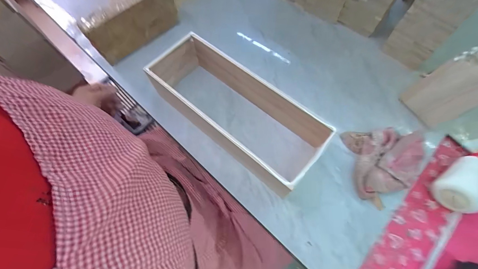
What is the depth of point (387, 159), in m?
0.391
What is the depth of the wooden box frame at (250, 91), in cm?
42.0
